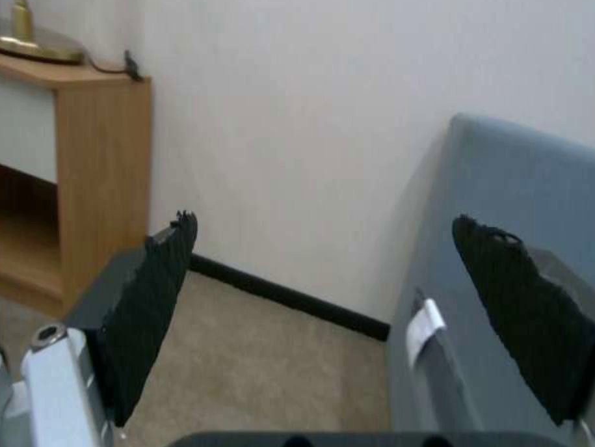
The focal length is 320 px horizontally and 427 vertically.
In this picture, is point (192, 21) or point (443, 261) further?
point (192, 21)

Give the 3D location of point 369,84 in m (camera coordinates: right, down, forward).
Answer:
(0.194, -0.280, 0.847)

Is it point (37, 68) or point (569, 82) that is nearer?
point (37, 68)

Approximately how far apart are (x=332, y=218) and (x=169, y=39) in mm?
604

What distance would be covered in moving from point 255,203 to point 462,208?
0.568 metres

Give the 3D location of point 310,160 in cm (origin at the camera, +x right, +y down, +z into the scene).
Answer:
(3.9, -13.8, 92.2)

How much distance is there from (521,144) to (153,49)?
96.2 cm

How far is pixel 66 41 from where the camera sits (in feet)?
2.687

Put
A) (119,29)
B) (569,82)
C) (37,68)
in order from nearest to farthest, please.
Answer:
(37,68) < (569,82) < (119,29)

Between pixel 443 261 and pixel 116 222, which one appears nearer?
pixel 443 261

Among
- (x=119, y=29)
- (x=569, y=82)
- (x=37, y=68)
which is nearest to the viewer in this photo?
(x=37, y=68)

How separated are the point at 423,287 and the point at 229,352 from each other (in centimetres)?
50.0

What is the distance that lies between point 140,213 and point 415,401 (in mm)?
854

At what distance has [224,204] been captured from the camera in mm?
994

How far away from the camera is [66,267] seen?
2.386 ft

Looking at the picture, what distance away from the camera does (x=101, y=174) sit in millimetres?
784

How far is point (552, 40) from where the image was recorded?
29.64 inches

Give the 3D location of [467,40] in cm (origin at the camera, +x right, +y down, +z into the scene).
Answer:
(42.7, -34.3, 78.3)

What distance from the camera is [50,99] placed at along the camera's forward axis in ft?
2.045

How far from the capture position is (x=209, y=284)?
3.373ft

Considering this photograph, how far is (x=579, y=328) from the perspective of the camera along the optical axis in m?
0.075

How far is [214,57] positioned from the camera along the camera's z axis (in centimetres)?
89.3

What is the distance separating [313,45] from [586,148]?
646 mm
